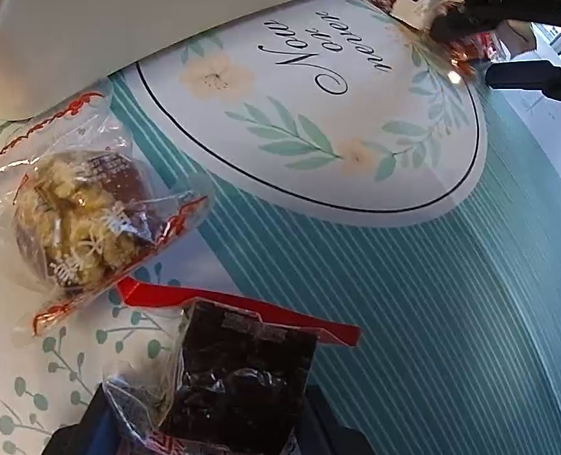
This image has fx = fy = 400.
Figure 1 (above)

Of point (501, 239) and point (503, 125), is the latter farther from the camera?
Yes.
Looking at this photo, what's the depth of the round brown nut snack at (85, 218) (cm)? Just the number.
10.2
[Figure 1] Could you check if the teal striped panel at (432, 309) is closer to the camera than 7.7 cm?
No.
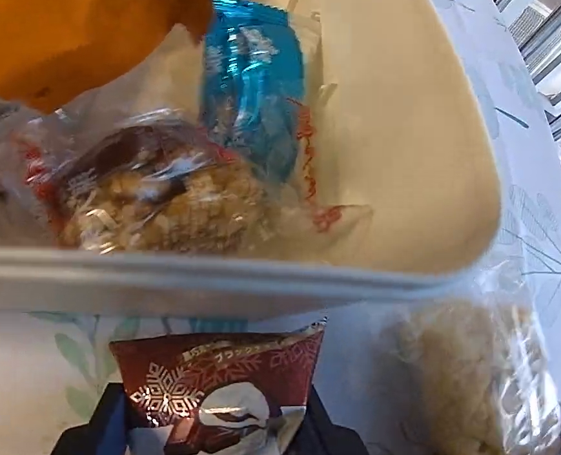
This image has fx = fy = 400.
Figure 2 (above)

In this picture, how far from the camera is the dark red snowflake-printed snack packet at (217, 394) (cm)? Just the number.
9.0
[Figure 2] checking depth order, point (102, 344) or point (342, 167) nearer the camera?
point (102, 344)
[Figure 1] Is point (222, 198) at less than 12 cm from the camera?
No.
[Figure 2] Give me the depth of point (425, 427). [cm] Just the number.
11.6
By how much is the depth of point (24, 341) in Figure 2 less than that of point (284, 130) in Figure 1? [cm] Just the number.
7.6
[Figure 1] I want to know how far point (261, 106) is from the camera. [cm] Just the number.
17.1
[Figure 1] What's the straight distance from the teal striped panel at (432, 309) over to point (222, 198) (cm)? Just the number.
9.6
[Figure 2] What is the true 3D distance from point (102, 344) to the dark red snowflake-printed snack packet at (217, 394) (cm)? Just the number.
3.6
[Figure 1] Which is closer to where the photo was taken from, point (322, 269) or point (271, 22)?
point (322, 269)
